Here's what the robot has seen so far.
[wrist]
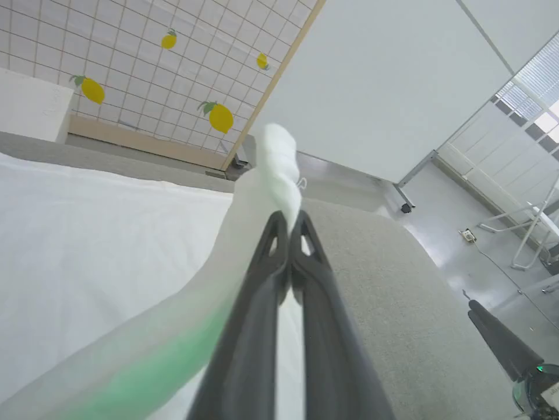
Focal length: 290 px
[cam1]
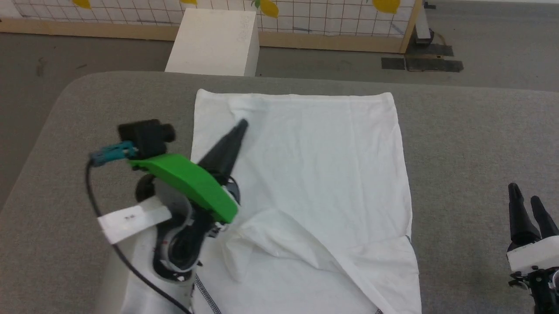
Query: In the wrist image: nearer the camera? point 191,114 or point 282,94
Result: point 191,114
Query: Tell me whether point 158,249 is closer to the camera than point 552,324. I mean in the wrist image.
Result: yes
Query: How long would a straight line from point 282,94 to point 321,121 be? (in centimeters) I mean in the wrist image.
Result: 24.3 centimeters
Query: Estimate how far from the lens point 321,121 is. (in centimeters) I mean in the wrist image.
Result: 125.1 centimeters
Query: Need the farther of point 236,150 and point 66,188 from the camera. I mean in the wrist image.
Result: point 236,150
